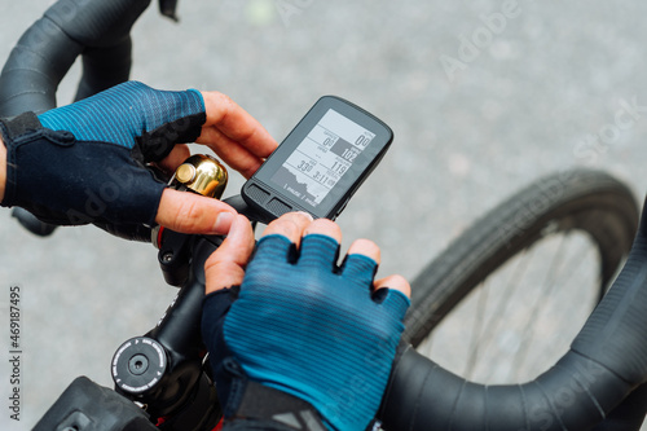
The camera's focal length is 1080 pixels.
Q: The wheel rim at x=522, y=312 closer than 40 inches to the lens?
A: no
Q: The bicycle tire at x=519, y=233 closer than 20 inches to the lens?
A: no
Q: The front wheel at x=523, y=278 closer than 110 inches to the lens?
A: yes
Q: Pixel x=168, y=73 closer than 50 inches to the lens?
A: no
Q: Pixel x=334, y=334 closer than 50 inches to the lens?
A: yes
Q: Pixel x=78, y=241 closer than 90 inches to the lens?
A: yes
